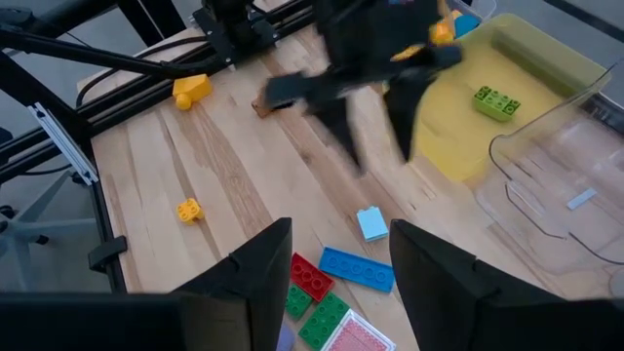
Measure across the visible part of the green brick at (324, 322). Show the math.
Actual size ≈ 2.9 cm
Opposite edges: (313, 314), (333, 329)
Apparent size = √((333 − 313)² + (329 − 314)²) = 25 px
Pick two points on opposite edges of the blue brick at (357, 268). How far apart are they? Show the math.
Actual size ≈ 3.1 cm
Opposite edges: (354, 281), (361, 257)
Apparent size = √((361 − 354)² + (281 − 257)²) = 25 px
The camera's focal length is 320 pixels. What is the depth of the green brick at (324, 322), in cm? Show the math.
Depth = focal length × actual size ÷ apparent size = 320 × 2.9 ÷ 25 = 37.1 cm
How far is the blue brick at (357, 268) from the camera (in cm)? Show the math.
Depth = focal length × actual size ÷ apparent size = 320 × 3.1 ÷ 25 = 39.7 cm
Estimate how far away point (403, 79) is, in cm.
29.4
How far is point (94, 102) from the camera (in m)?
0.630
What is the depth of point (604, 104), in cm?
45.8
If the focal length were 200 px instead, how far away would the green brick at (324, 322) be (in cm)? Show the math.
Depth = focal length × actual size ÷ apparent size = 200 × 2.9 ÷ 25 = 23.2 cm
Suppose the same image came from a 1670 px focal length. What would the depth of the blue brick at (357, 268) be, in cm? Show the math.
Depth = focal length × actual size ÷ apparent size = 1670 × 3.1 ÷ 25 = 207.1 cm
